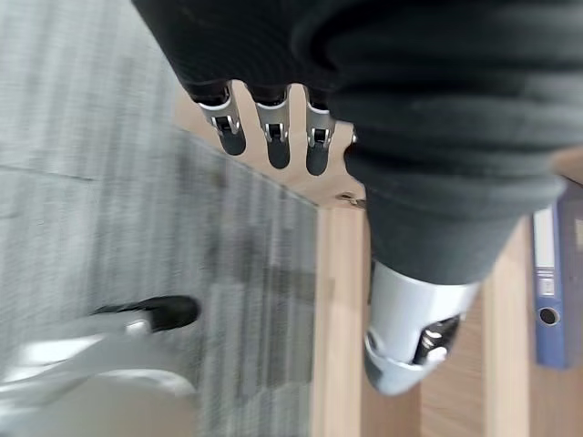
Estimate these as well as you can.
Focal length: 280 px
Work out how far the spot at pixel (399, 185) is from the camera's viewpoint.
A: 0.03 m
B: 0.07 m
B
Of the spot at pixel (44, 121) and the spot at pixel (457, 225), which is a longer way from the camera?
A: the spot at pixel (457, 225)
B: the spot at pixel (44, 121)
B
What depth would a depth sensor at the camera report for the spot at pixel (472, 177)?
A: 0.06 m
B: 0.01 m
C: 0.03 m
A
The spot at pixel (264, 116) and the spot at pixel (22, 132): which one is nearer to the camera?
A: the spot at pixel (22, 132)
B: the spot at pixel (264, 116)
B
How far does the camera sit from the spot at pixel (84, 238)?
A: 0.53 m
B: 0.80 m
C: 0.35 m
A
